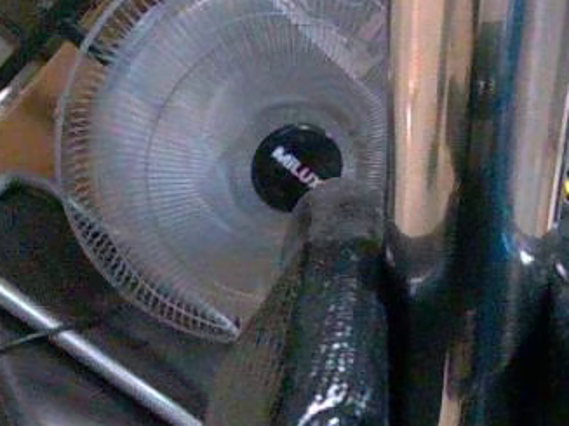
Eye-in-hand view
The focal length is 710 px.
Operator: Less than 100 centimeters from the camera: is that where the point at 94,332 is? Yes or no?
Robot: yes
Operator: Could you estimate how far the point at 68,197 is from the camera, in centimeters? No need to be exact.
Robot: 77 centimeters
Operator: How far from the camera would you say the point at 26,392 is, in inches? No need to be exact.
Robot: 30 inches
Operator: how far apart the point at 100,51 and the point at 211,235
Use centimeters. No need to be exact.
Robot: 22 centimeters
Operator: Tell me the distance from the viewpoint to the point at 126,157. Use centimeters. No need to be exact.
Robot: 76 centimeters
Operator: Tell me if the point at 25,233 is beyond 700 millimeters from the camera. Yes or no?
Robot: yes
